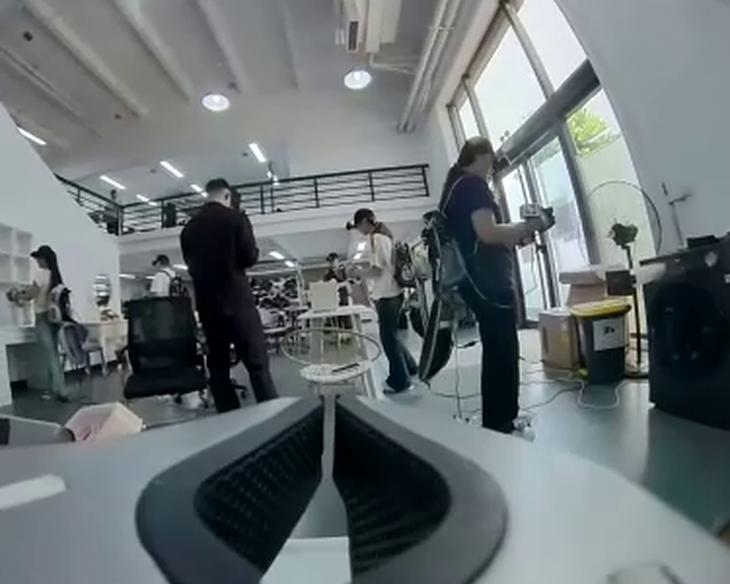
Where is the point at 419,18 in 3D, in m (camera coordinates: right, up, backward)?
(1.099, 4.659, -3.808)

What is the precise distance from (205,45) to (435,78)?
4516 millimetres

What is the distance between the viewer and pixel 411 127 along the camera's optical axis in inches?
237.23

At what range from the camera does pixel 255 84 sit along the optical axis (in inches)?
209.83

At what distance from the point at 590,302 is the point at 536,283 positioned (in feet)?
6.000

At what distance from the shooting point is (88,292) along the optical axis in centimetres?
322.9

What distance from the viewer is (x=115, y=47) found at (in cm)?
316.6

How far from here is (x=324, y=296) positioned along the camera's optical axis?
257.1cm

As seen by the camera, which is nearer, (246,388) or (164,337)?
(164,337)

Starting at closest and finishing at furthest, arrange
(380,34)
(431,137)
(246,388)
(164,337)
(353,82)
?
(164,337) < (246,388) < (380,34) < (353,82) < (431,137)

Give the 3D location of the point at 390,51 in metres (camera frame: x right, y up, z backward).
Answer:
(0.597, 4.475, -4.462)

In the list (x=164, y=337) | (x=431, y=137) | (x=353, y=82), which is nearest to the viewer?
(x=164, y=337)

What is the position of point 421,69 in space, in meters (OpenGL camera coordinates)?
(1.080, 3.794, -4.213)

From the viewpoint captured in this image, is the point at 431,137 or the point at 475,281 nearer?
the point at 475,281

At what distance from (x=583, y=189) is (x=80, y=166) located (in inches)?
406.08

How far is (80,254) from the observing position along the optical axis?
10.078ft

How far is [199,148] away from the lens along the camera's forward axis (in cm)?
584.0

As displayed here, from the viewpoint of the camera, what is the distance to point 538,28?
95.48 inches

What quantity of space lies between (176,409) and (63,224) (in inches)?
122.85

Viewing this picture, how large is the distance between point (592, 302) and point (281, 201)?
5868mm

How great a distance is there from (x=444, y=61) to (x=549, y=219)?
14.738 feet

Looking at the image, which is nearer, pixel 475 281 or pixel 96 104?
pixel 475 281

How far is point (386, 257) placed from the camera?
2.445m
